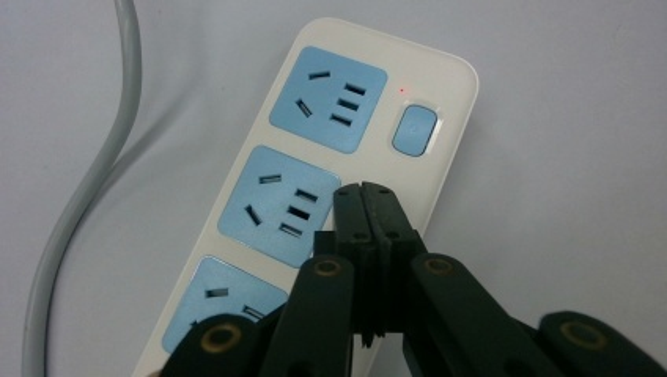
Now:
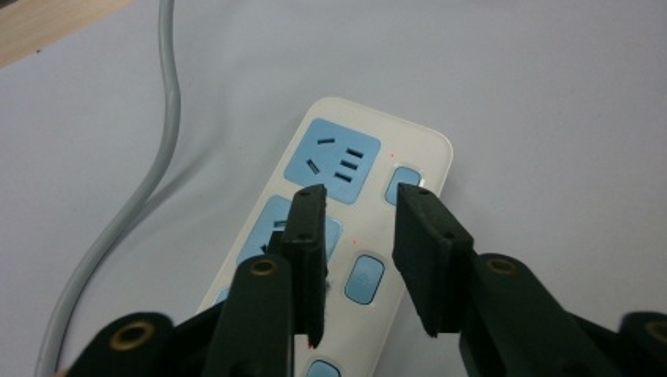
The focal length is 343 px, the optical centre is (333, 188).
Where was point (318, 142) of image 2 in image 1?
[310, 76]
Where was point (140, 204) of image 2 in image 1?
[114, 160]
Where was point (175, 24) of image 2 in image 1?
out of view
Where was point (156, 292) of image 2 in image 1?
[140, 257]
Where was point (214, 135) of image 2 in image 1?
[191, 75]
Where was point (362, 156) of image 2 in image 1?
[364, 92]
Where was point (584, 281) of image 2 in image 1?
[632, 237]
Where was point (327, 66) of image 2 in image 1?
out of view
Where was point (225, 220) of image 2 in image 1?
[210, 175]
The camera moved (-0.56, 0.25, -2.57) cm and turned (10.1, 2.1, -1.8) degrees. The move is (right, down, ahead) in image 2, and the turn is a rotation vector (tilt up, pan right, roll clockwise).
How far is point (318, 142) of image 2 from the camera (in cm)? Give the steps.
Same point in image 1: (310, 76)
Lens distortion: small
Corrected for the turn = (310, 76) rotated by (-10.1, -2.1, 1.8) degrees = (301, 139)
Parallax in x = 301 - 318 = -17 px
Pixels from centre = 301 - 333 = -32 px
Depth = (focal length * move right - pixels from centre * move ahead) / parallax = (343 * (-0.56) - (-32) * (-2.57)) / (-17) = (-192.08 - 82.24) / (-17) = -274.32 / (-17) = 16.1 cm
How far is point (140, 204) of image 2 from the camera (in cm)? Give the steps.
Same point in image 1: (114, 160)
Lens distortion: small
Corrected for the turn = (114, 160) rotated by (-10.1, -2.1, 1.8) degrees = (96, 213)
Parallax in x = 96 - 140 = -44 px
Pixels from centre = 96 - 333 = -237 px
Depth = (focal length * move right - pixels from centre * move ahead) / parallax = (343 * (-0.56) - (-237) * (-2.57)) / (-44) = (-192.08 - 609.09) / (-44) = -801.17 / (-44) = 18.2 cm
